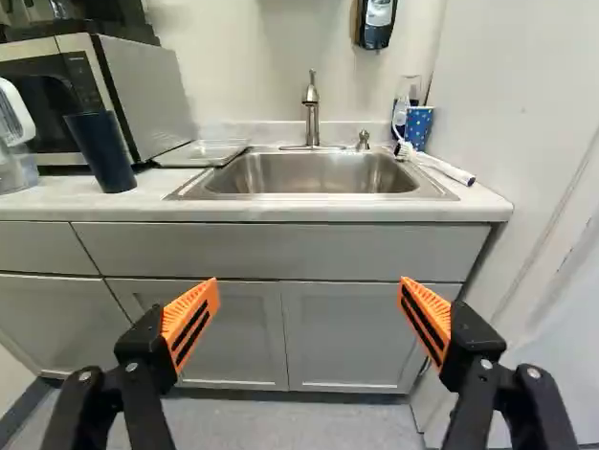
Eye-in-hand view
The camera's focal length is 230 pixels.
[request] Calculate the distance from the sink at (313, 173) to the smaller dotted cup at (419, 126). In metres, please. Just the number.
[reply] 0.394
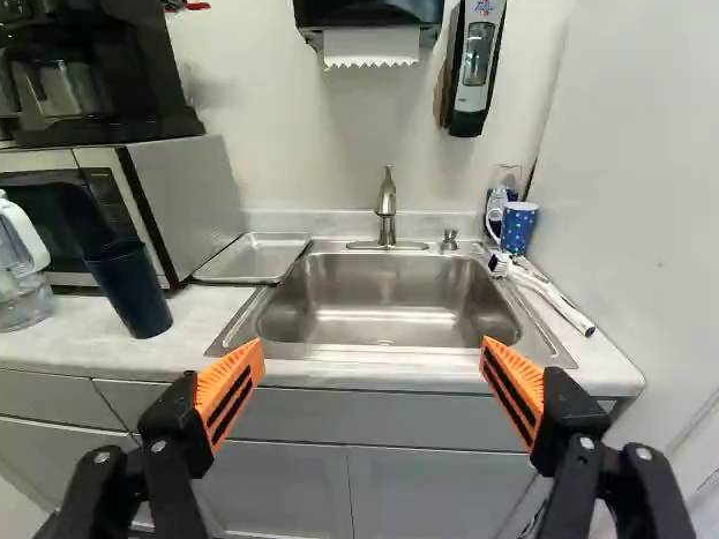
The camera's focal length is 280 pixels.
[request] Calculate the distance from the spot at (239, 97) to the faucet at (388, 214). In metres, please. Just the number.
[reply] 0.540
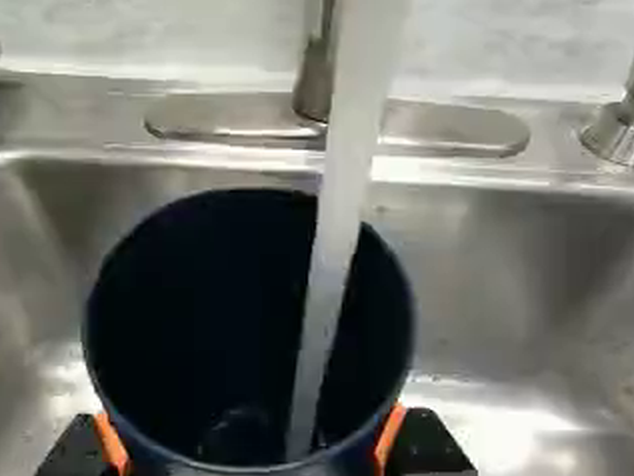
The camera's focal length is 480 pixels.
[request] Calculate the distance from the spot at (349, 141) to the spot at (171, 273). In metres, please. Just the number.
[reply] 0.061
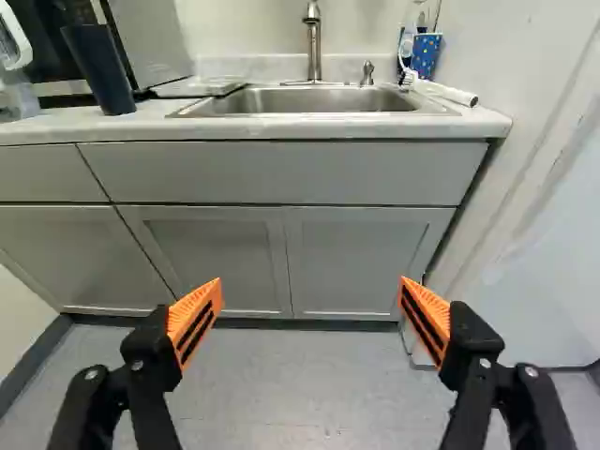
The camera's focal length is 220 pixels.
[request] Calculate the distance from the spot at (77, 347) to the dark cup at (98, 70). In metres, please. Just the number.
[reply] 1.074
